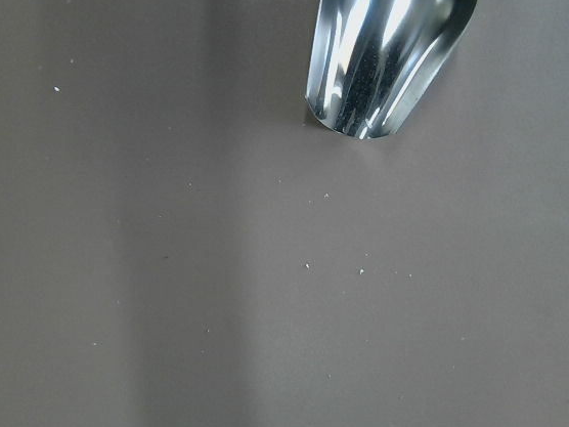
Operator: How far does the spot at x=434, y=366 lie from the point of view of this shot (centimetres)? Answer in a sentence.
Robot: The spot at x=434, y=366 sits 36.5 cm from the camera.
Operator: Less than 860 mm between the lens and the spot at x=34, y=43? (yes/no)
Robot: Yes.
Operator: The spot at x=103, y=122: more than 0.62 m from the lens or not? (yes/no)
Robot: No.
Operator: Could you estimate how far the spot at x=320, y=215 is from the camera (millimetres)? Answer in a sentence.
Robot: The distance between the lens and the spot at x=320, y=215 is 354 mm.
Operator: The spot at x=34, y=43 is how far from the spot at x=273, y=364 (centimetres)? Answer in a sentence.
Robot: The distance from the spot at x=273, y=364 to the spot at x=34, y=43 is 29.9 cm.
